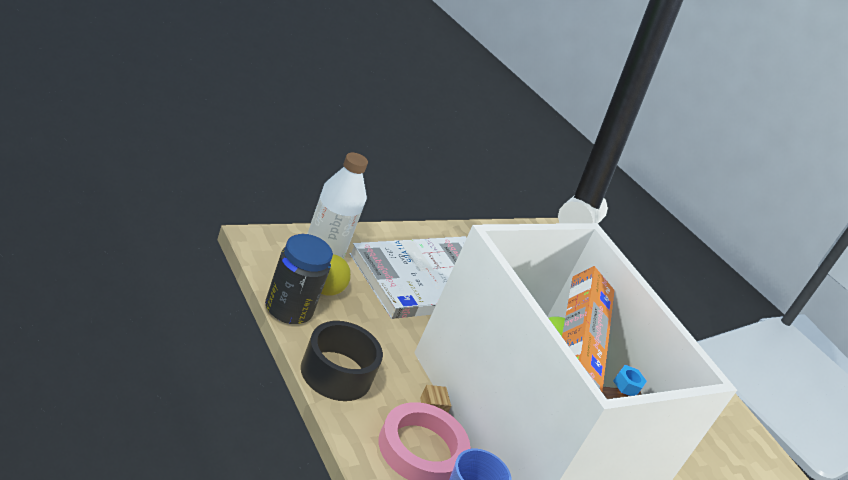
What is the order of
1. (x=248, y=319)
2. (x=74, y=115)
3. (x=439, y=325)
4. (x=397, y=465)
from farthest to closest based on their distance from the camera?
(x=74, y=115)
(x=248, y=319)
(x=439, y=325)
(x=397, y=465)

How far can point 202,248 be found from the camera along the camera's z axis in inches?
112.72

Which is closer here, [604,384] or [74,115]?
[604,384]

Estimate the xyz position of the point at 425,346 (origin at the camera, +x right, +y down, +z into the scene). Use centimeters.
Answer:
(0.2, 14.0, 133.6)

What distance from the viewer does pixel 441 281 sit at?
1.474 m

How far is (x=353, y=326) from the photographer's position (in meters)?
1.286

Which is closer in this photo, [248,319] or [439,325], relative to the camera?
[439,325]

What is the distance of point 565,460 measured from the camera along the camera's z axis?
1101mm

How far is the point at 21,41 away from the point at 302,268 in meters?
2.531

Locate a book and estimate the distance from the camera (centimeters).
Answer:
(408, 272), 146.4 centimeters

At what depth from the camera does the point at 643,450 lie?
1.151 metres

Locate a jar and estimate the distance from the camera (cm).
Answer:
[299, 279], 127.2 cm

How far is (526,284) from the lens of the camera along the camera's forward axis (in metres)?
1.348

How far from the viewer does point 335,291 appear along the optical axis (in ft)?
4.492

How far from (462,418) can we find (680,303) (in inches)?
93.45

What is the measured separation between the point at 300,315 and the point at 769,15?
278.4cm

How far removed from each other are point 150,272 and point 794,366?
1676 mm

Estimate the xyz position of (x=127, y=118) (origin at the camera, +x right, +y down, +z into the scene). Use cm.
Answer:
(-94.3, -38.7, 324.4)

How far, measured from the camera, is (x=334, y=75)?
3952 mm
